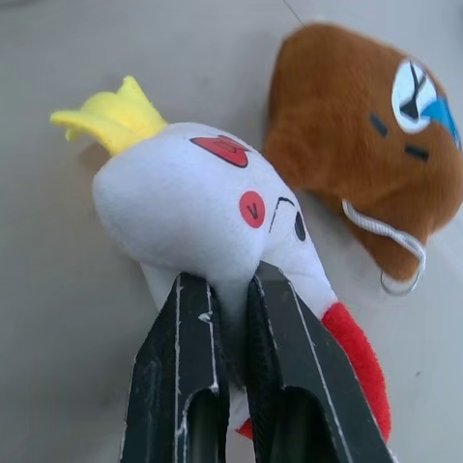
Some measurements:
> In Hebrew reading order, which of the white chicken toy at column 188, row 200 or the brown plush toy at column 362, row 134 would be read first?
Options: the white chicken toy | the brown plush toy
the brown plush toy
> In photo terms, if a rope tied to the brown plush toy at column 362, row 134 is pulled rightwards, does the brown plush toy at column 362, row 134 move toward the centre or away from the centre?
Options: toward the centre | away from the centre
away from the centre
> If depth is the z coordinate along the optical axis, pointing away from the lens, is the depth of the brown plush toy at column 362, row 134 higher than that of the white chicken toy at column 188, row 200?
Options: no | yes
yes
